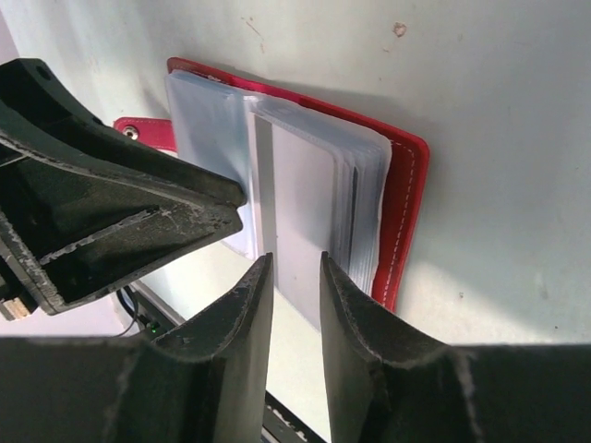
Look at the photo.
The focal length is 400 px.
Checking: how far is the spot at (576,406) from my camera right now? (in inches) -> It's about 1.2 inches away.
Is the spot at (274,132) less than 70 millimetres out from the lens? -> Nope.
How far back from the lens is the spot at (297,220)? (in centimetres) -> Approximately 15.8 centimetres.
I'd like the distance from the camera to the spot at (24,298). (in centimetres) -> It's 15.6 centimetres away.
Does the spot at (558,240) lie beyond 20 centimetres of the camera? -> Nope.
